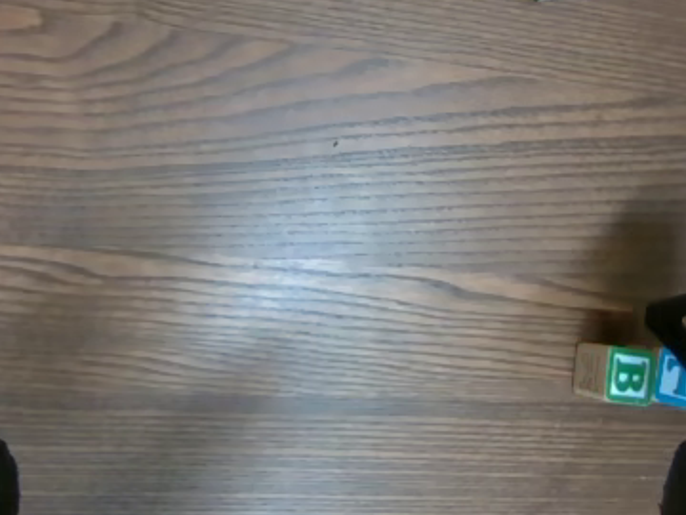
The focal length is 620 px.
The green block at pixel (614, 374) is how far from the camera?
roughly 0.344 m

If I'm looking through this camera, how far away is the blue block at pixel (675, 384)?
roughly 0.346 m

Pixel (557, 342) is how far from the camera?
roughly 0.368 m

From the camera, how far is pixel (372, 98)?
roughly 0.351 m

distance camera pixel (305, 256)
roughly 0.336 m

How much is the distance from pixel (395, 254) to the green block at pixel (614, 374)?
roughly 0.138 m

